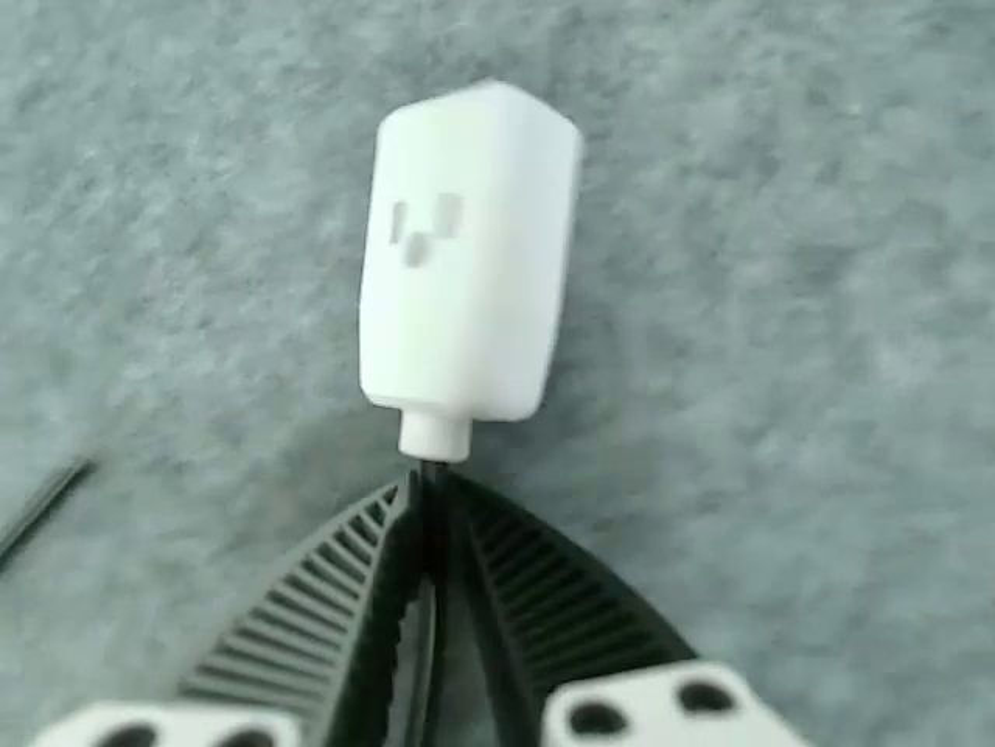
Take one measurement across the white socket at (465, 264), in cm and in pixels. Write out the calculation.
Real span ≈ 5.7 cm
Opposite edges: (444, 462), (486, 83)
Span in the image = √((486 − 444)² + (462 − 83)²) = 381 px
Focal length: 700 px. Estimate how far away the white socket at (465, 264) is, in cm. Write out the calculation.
Distance = focal length × real span / span in the image = 700 × 5.7 / 381 = 10.5 cm
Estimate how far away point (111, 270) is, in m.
0.14
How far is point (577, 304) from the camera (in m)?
0.12
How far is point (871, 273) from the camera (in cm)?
11.5
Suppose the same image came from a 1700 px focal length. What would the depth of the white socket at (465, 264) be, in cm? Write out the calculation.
Distance = focal length × real span / span in the image = 1700 × 5.7 / 381 = 25.4 cm
